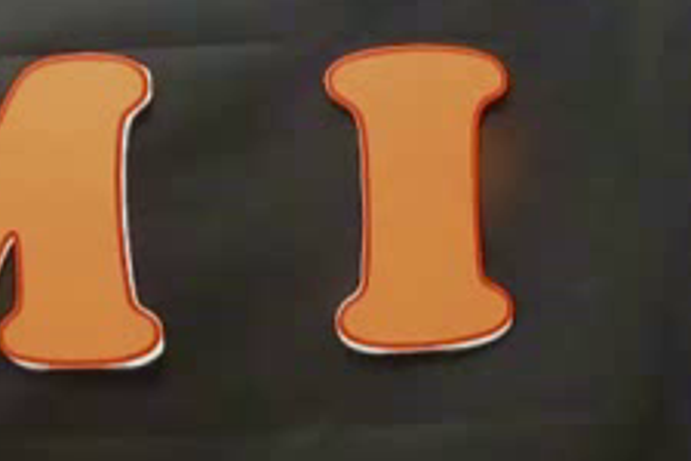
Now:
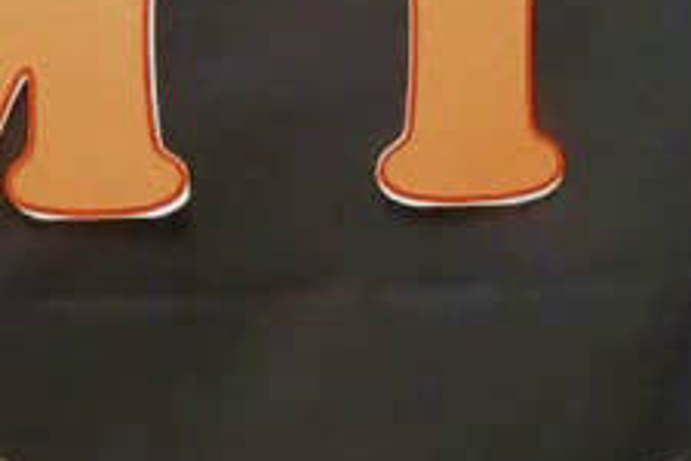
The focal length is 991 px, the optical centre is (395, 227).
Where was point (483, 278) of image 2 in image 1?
[441, 415]
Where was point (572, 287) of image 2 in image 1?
[527, 421]
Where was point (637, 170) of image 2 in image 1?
[585, 312]
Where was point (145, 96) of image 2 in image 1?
[121, 258]
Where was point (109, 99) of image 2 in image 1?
[87, 261]
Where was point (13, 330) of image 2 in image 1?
out of view
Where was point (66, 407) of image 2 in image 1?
out of view
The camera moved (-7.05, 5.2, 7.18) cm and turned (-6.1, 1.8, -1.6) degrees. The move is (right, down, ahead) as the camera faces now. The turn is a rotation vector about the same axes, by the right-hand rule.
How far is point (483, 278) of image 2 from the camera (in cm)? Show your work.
In image 1: (441, 415)
Lens distortion: too large to triangulate
Depth ≈ 87.1 cm
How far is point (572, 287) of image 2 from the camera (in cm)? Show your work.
In image 1: (527, 421)
Lens distortion: too large to triangulate
Depth ≈ 88.2 cm
